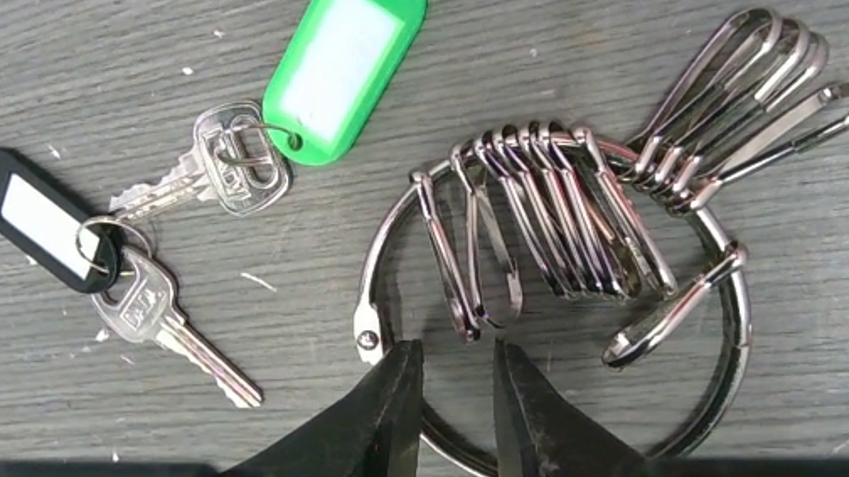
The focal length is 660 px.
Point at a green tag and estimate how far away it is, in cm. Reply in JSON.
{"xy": [357, 31], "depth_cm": 13.5}
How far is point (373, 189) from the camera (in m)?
0.147
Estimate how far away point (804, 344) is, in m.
0.134
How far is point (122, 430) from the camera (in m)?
0.184
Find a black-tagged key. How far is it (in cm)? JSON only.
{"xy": [24, 204], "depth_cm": 16.6}
